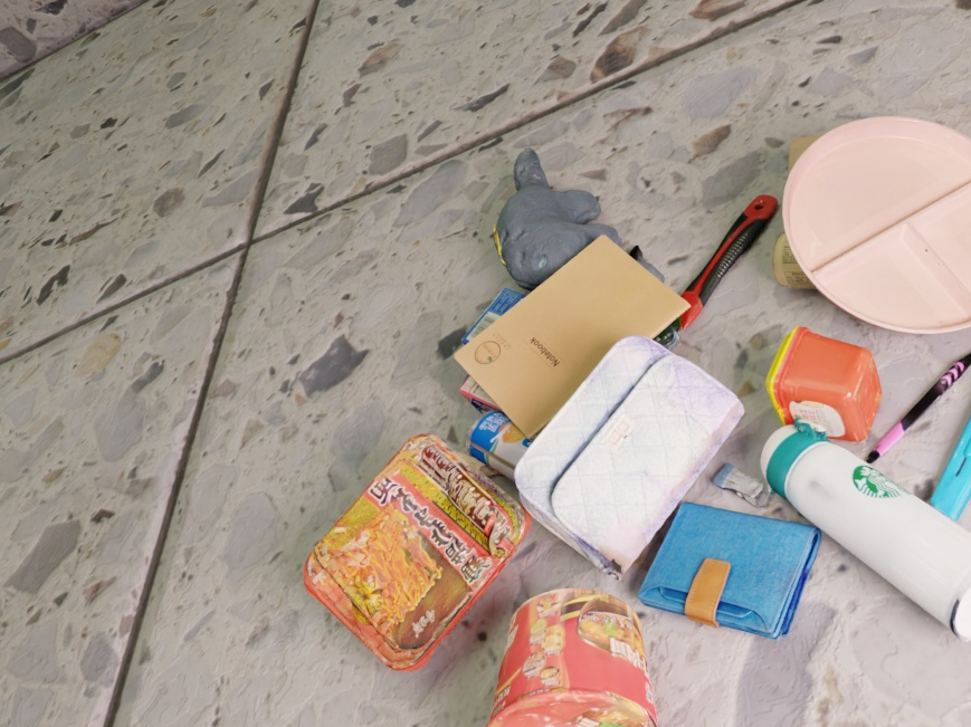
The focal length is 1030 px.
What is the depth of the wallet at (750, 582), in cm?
85.4
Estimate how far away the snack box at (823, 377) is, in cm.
88.8
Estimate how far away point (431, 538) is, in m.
0.926
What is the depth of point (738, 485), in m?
0.896
